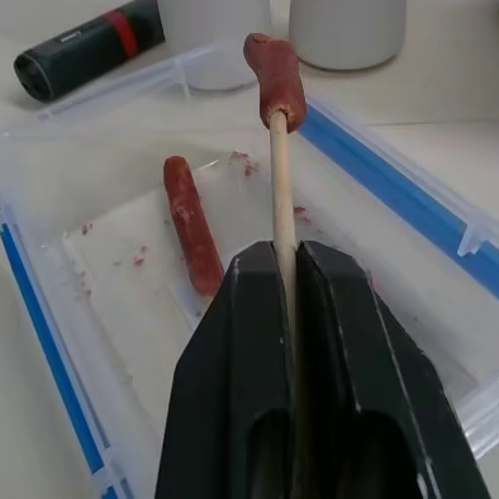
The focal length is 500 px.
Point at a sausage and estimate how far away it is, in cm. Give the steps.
Position in the image: (205, 266)
Edge pixels: (176, 231), (207, 222)
Size in the image = √((207 − 176)² + (231 − 222)²) = 32 px
Physical size ≈ 1.6 cm
Distance = focal length × physical size ÷ size in the image = 500 × 1.6 ÷ 32 = 25.0 cm
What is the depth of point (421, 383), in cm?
6.2
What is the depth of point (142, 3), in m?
0.374
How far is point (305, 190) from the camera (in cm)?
26.9
